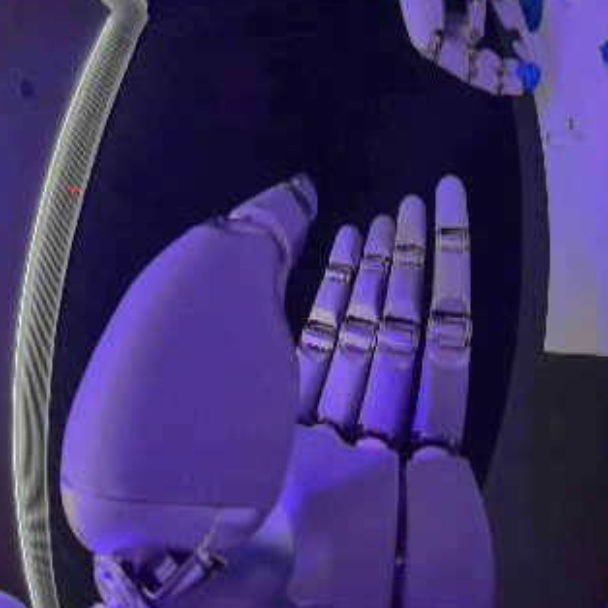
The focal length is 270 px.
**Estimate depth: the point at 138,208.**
0.684 m.

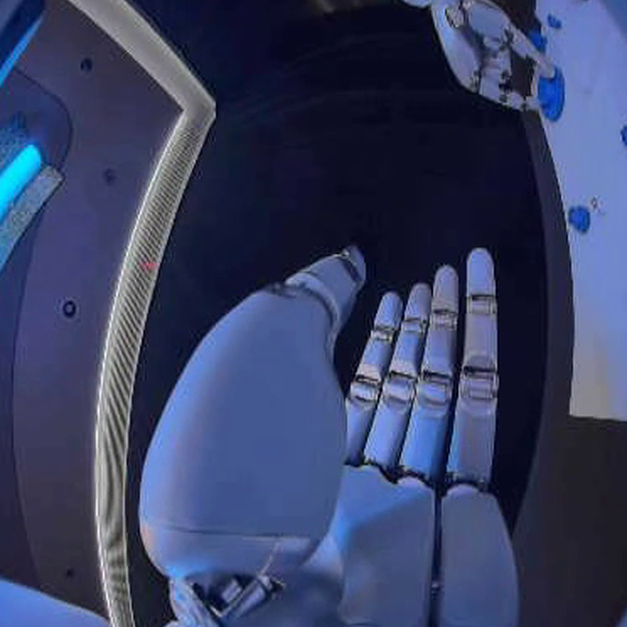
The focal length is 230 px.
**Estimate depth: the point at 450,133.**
0.557 m.

